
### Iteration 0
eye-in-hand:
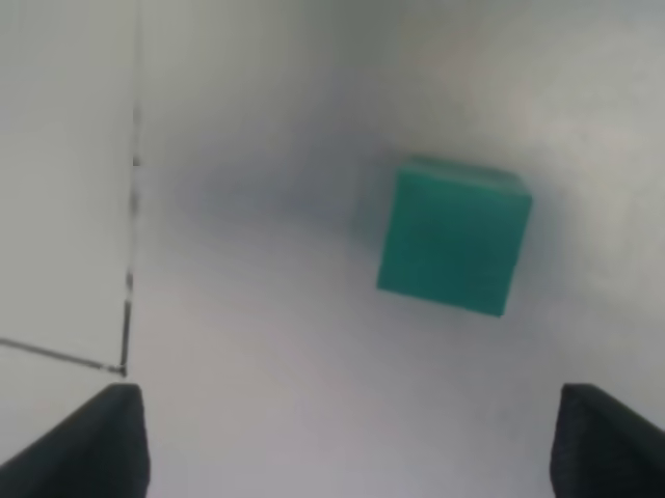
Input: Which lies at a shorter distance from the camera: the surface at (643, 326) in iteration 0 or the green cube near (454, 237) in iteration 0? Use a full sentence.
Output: Comparing the surface at (643, 326) in iteration 0 and the green cube near (454, 237) in iteration 0, the smaller distance from the camera belongs to the green cube near (454, 237) in iteration 0.

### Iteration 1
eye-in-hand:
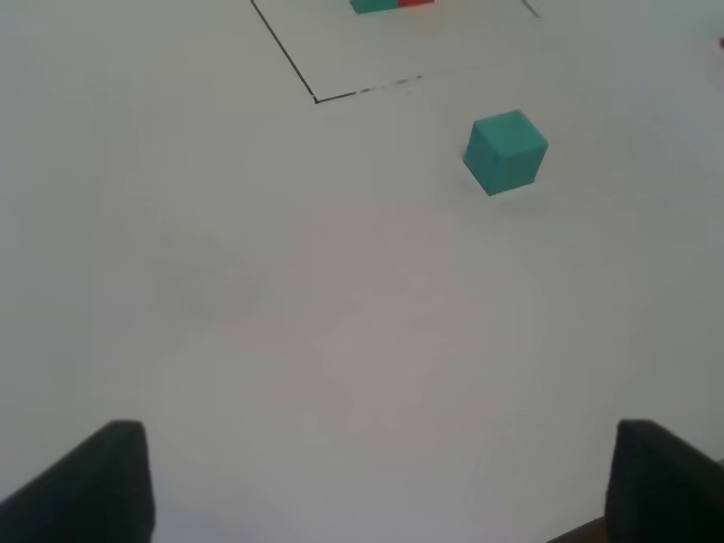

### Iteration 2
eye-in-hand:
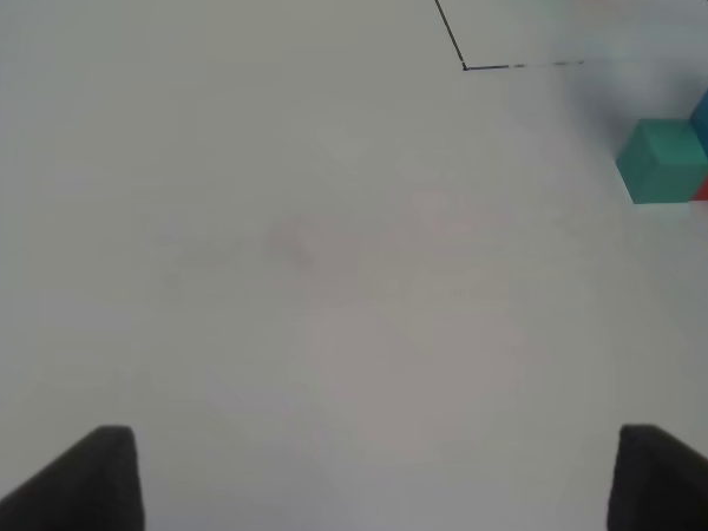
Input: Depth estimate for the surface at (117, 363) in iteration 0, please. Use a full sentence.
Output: Relative to the camera, the surface at (117, 363) in iteration 0 sits at a depth of 27.8 cm.

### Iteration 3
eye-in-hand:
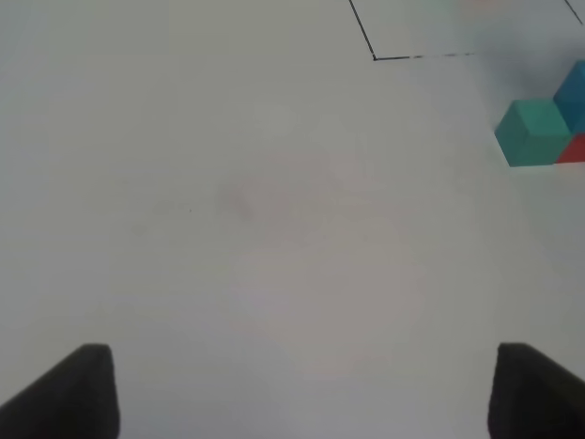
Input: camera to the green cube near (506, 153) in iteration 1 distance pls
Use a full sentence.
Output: Along the camera's viewing axis, the green cube near (506, 153) in iteration 1 is 48.1 cm out.
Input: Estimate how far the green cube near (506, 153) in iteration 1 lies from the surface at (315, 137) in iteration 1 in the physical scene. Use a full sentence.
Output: The actual distance between the surface at (315, 137) in iteration 1 and the green cube near (506, 153) in iteration 1 is close to 14.9 cm.
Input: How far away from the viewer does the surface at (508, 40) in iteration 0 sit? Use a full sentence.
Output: Looking through the camera, the surface at (508, 40) in iteration 0 is about 20.6 cm away.
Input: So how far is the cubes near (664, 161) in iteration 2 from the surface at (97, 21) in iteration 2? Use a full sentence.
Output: The distance separating the cubes near (664, 161) in iteration 2 and the surface at (97, 21) in iteration 2 is roughly 40.9 cm.
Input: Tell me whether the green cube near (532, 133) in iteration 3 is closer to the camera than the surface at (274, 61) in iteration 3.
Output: yes
